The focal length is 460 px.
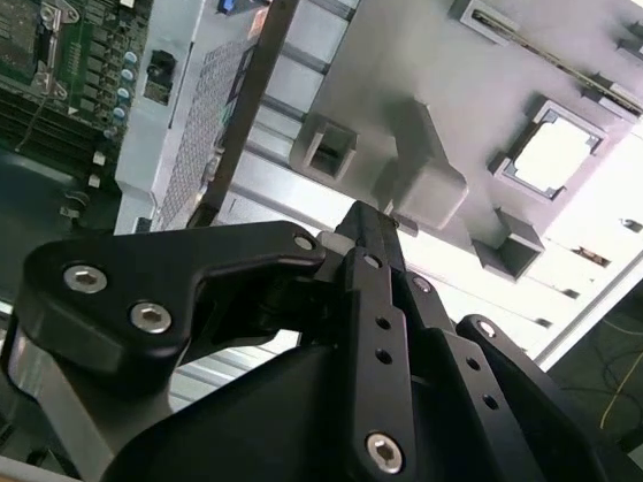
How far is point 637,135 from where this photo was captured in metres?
0.336

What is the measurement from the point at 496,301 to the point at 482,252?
0.077m

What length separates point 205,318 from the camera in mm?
96

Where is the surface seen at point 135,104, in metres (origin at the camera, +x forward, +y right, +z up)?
(0.183, -0.074, 0.054)

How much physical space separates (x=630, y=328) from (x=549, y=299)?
130.8 centimetres

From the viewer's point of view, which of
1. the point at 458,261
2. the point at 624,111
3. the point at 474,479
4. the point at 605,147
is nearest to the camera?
the point at 474,479

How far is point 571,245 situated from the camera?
0.387m

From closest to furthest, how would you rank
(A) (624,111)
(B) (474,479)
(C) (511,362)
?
(B) (474,479), (C) (511,362), (A) (624,111)

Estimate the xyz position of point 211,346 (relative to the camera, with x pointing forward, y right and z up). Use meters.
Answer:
(0.100, -0.024, -0.023)

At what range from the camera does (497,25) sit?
0.284 metres

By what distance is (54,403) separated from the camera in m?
0.071

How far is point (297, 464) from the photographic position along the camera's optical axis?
0.063 meters

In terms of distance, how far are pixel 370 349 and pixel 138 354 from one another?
0.039 meters

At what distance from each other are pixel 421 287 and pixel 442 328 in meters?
0.018

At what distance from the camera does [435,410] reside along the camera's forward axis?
0.085 meters

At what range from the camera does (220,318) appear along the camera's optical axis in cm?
10.0

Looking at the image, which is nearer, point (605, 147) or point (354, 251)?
point (354, 251)

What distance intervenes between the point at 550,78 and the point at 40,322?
344 mm

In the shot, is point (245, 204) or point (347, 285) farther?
point (245, 204)

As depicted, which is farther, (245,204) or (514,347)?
(245,204)

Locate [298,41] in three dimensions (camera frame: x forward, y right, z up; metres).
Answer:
(0.323, -0.016, 0.140)

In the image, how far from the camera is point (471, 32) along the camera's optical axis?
30.6 cm

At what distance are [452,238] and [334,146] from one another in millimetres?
132
